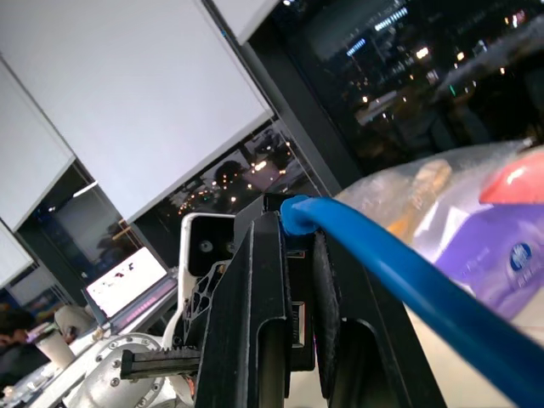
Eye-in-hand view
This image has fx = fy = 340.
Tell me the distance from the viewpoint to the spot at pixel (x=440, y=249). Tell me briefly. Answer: Estimated at 0.328 meters.
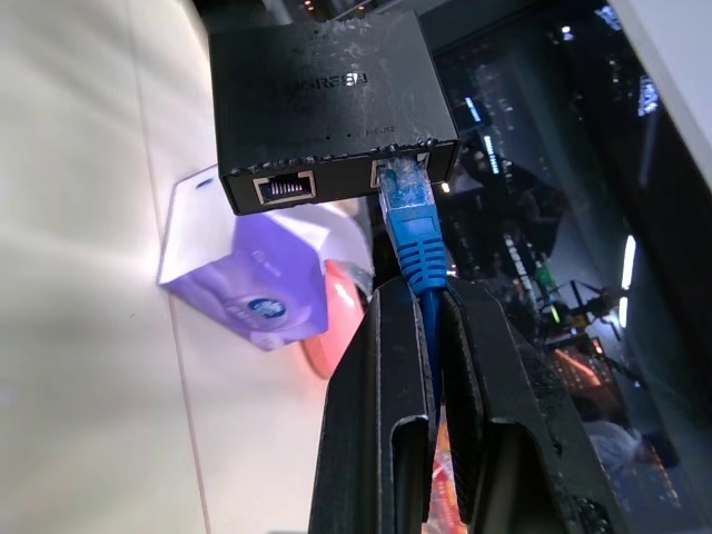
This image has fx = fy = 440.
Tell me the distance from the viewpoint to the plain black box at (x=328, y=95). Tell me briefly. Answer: Estimated at 0.116 meters.
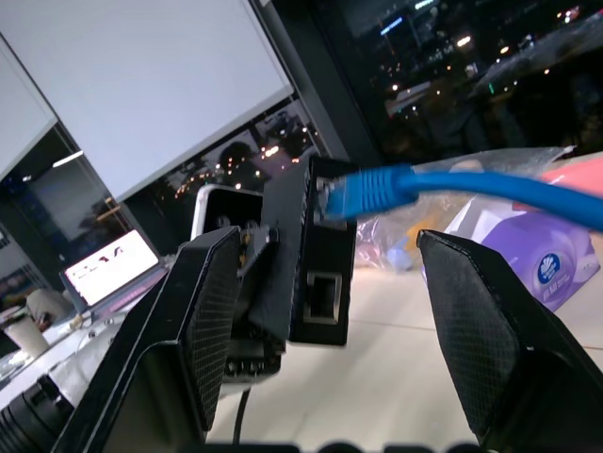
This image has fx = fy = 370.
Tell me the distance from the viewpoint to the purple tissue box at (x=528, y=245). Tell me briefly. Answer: Estimated at 0.313 meters.
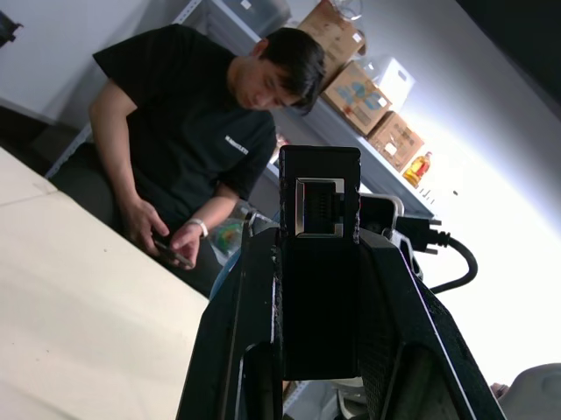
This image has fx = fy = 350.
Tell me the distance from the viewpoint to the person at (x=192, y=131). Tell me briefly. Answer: Estimated at 0.966 meters.
